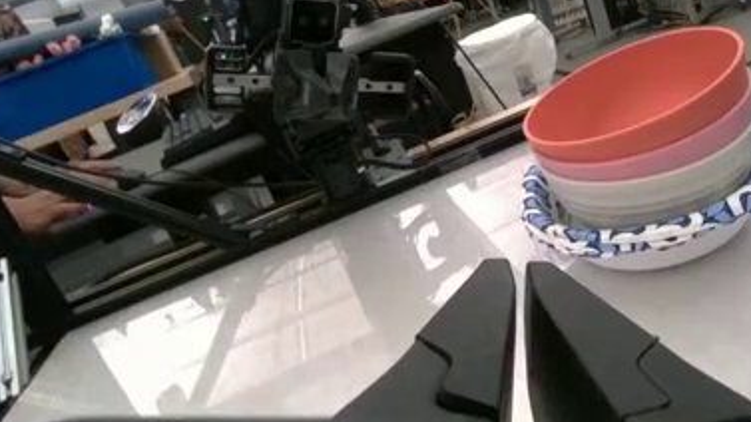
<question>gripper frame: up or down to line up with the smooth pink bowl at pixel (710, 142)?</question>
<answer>down</answer>
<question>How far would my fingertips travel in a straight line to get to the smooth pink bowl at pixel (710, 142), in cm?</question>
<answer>about 31.4 centimetres</answer>
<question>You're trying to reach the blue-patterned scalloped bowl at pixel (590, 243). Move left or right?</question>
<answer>right</answer>
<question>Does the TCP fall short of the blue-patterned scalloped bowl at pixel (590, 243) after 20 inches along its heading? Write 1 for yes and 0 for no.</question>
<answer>0</answer>
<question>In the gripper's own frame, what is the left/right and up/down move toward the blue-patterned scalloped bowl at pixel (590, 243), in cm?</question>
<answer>7.8 centimetres right; 13.1 centimetres down</answer>
